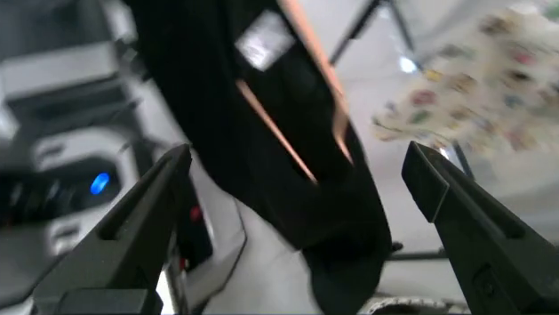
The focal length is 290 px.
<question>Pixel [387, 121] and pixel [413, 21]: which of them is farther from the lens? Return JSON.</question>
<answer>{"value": "pixel [413, 21]"}</answer>
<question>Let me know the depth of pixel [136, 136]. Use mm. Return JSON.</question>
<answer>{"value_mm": 386}</answer>
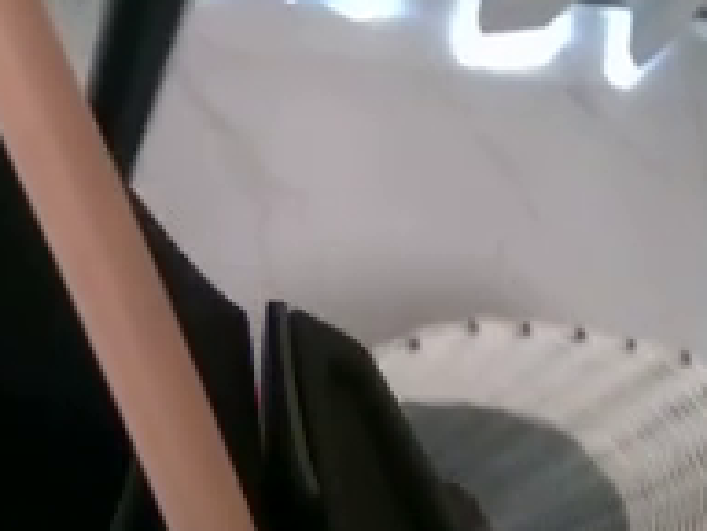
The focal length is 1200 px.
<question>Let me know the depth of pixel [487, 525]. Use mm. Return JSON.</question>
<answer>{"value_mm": 1070}</answer>
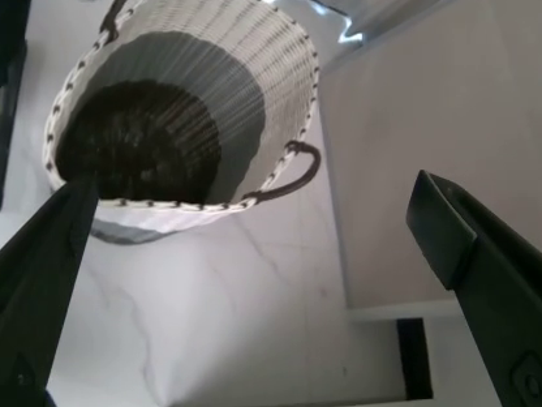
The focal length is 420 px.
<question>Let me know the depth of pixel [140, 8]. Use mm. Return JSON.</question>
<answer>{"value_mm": 566}</answer>
